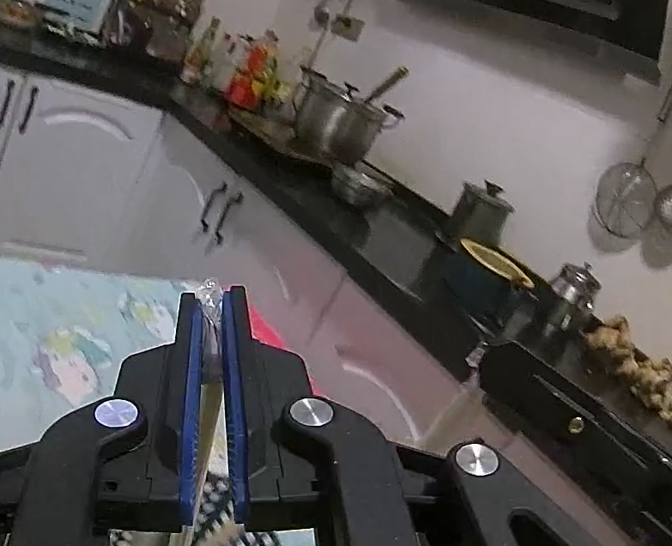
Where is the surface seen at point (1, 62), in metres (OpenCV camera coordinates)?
(-0.801, -0.503, 1.023)

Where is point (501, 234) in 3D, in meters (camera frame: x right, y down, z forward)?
(0.423, -0.083, 1.297)

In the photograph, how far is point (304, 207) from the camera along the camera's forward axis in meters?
0.949

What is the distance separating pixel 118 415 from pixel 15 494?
2.1 cm

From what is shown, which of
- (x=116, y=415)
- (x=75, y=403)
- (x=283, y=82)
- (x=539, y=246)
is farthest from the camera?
(x=283, y=82)

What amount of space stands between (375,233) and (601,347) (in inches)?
19.89

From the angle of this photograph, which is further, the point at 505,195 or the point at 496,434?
the point at 505,195

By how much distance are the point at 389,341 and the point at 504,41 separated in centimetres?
95.1

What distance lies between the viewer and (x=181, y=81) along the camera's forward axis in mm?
1685

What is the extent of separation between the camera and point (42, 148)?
3.989 ft

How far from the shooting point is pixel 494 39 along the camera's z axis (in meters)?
1.330

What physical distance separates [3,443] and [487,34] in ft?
4.758

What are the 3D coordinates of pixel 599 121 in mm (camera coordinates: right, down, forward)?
(650, -321, 1123)

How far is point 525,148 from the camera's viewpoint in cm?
126.5

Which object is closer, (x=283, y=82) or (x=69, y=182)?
(x=69, y=182)

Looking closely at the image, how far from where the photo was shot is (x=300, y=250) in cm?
97.7

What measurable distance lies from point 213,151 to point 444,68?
0.729 meters

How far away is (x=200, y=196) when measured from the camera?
1.231 meters

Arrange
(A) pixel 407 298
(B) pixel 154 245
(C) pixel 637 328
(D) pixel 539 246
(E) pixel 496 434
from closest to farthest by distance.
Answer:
(E) pixel 496 434 → (A) pixel 407 298 → (C) pixel 637 328 → (D) pixel 539 246 → (B) pixel 154 245

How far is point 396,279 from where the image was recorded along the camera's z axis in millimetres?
820

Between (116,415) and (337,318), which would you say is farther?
(337,318)

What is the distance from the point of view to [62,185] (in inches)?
51.63

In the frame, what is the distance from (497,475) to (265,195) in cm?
99.5
